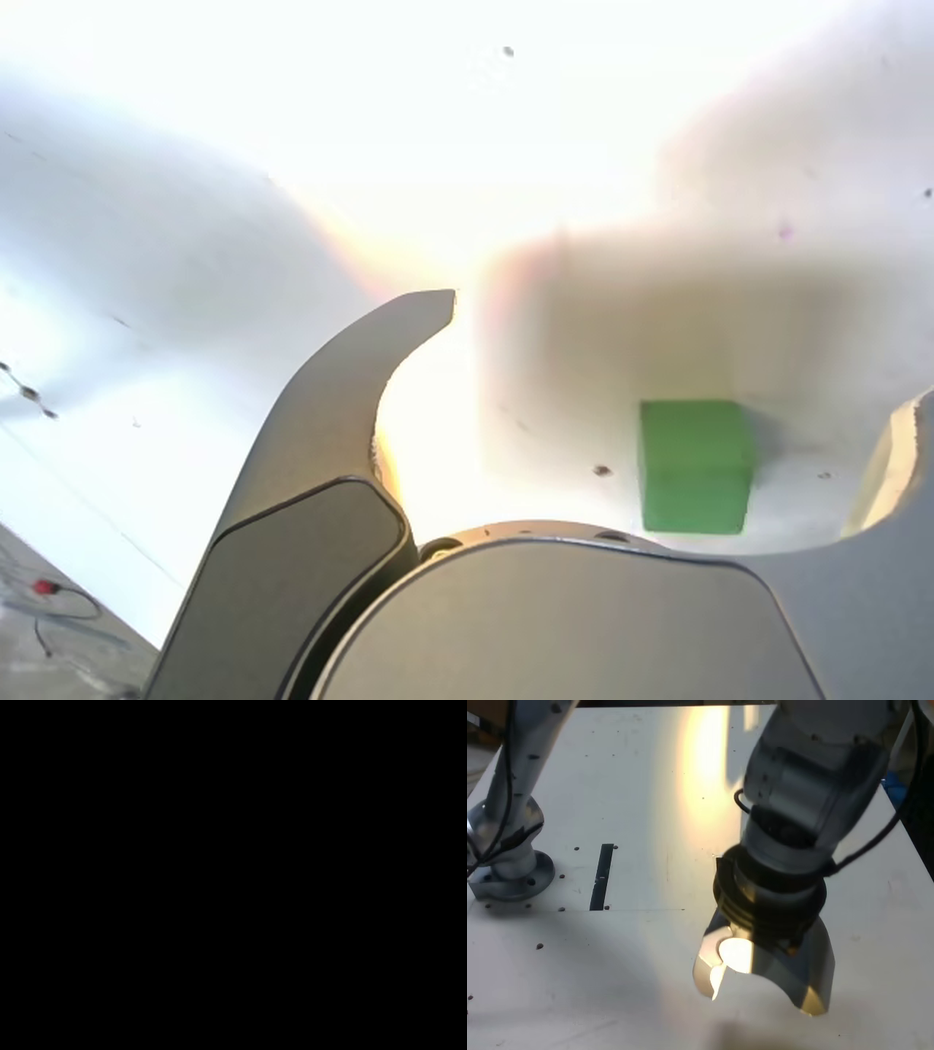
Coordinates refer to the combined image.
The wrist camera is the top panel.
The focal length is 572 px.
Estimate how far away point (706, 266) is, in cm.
20.7
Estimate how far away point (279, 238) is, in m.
0.24
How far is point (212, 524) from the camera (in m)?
0.38
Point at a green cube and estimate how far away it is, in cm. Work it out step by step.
Position in the image: (698, 467)
Opposite edges: (639, 467), (755, 467)
Span in pixels = 755 - 639 = 116 px
Actual span ≈ 4.1 cm
Distance = focal length * actual span / span in pixels = 572 * 4.1 / 116 = 20.2 cm
